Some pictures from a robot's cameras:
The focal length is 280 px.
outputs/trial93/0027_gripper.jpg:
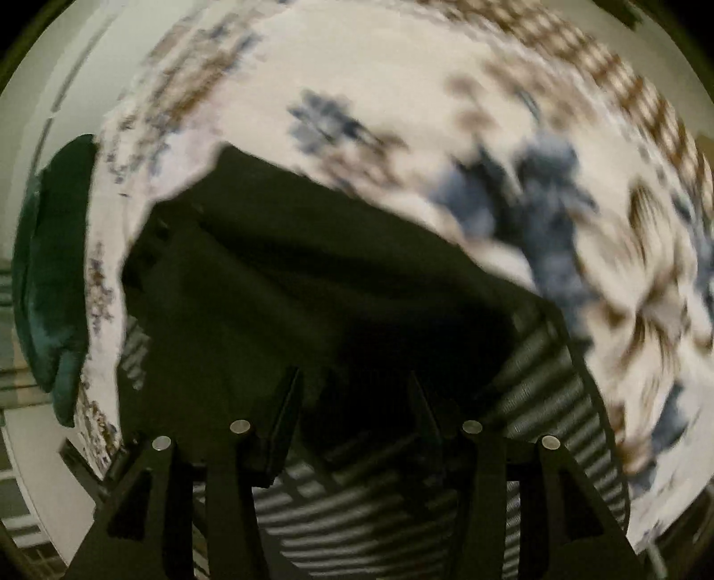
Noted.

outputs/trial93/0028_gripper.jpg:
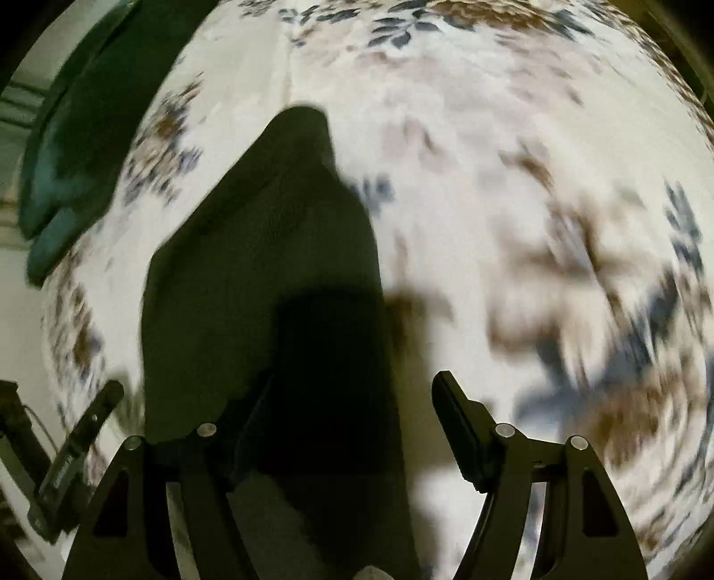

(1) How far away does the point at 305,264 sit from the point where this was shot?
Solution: 135 millimetres
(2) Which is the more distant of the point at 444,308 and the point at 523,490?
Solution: The point at 444,308
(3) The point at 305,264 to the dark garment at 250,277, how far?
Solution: 33 millimetres
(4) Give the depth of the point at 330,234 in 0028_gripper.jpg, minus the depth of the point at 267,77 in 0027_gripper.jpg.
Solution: -66 millimetres
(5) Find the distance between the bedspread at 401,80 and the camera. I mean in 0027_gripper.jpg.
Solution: 156 millimetres
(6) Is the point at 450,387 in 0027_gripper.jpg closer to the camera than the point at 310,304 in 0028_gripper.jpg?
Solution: No
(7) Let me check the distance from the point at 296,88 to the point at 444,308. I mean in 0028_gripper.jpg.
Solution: 215 millimetres
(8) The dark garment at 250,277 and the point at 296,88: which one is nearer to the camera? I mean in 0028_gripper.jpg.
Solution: The dark garment at 250,277
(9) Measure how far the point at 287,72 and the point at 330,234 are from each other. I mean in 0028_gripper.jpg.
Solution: 194 millimetres
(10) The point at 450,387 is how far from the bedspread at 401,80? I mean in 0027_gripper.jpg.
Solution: 218 millimetres
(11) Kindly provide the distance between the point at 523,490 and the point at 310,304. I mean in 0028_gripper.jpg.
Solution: 112 millimetres
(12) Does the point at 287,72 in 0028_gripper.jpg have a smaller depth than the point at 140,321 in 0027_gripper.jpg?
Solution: Yes
